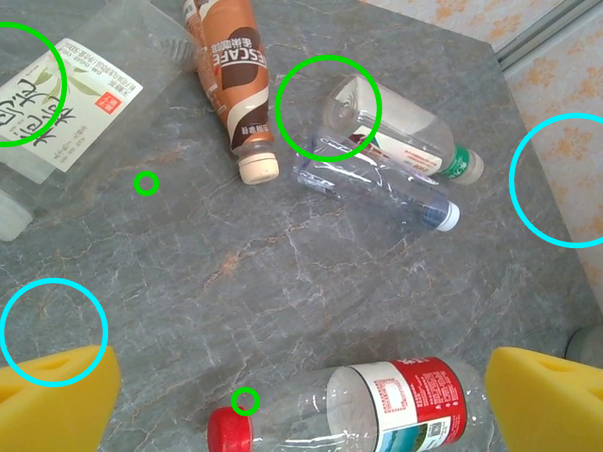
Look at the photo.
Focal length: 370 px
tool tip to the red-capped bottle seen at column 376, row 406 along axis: 0.102 m.
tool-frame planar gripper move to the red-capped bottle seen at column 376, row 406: 0.051 m right, 0.144 m down.
